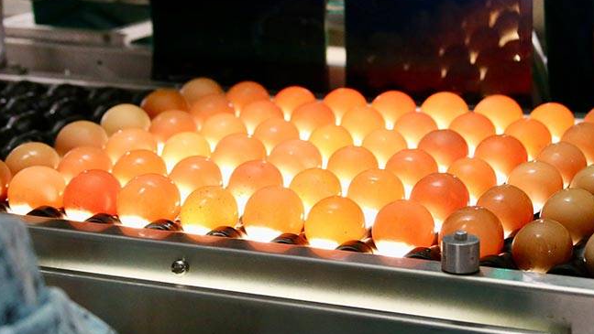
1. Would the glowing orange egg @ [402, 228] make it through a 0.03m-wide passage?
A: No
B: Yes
A: No
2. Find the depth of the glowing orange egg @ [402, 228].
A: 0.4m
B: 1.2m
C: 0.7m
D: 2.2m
B: 1.2m
